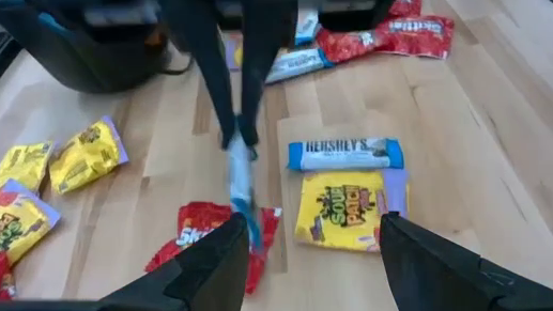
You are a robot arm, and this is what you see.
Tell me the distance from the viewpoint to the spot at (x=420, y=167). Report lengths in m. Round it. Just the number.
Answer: 0.27
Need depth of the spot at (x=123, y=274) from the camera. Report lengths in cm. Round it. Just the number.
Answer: 26
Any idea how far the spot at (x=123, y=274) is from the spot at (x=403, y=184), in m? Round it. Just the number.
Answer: 0.23
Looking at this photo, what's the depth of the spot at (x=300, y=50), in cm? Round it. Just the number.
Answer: 41
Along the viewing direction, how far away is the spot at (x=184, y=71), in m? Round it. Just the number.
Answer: 0.42
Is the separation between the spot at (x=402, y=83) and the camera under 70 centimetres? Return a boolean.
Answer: true
